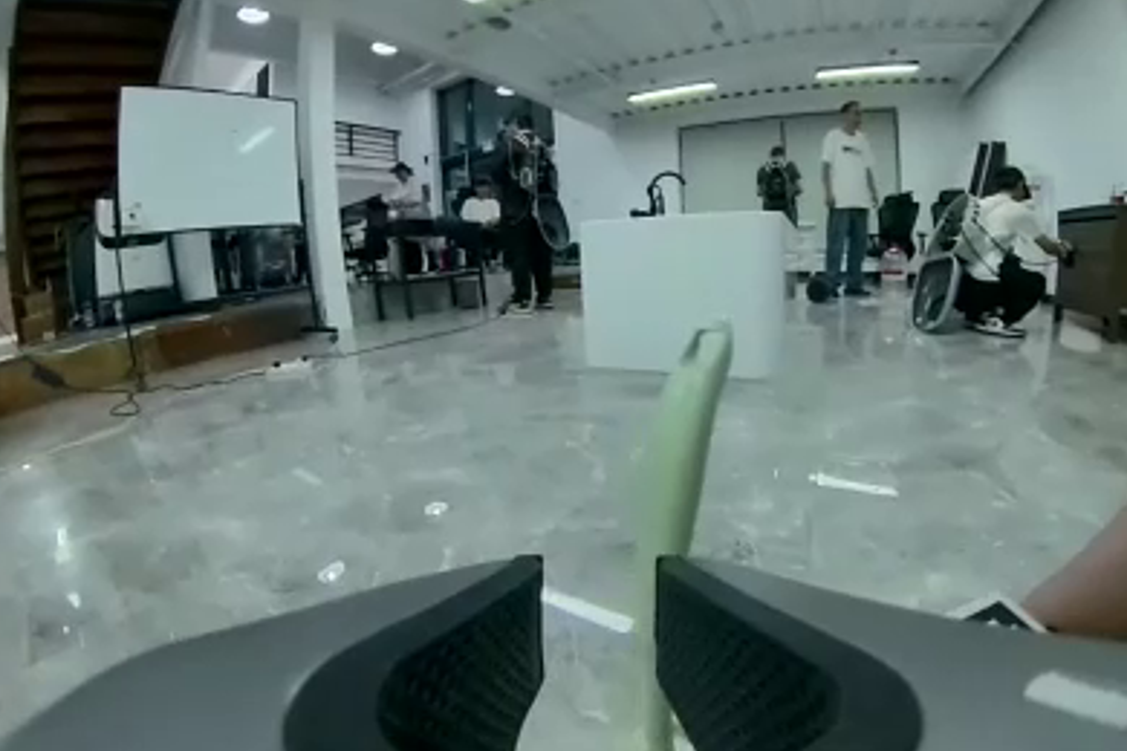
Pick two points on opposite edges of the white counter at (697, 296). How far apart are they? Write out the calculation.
Actual size ≈ 71.6 cm
Endpoints: (582, 296), (784, 296)
Size in pixels = 784 - 582 = 202 px
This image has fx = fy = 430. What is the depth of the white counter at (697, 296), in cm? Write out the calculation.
Depth = focal length × actual size / size in pixels = 430 × 71.6 / 202 = 152.4 cm
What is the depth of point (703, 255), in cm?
138.7
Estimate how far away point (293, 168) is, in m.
2.45
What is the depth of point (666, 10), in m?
3.61
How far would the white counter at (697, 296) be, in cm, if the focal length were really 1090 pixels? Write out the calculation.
Depth = focal length × actual size / size in pixels = 1090 × 71.6 / 202 = 386.4 cm
